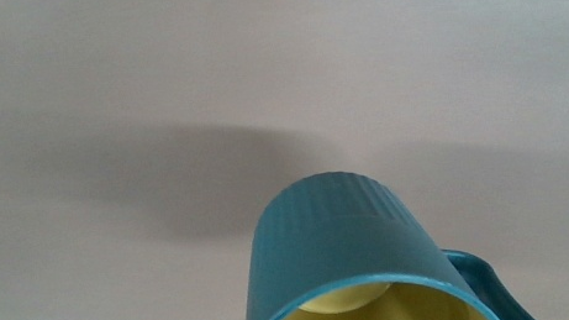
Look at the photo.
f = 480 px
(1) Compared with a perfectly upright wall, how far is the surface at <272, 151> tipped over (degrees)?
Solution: 90
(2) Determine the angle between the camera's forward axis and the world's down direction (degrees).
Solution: 22
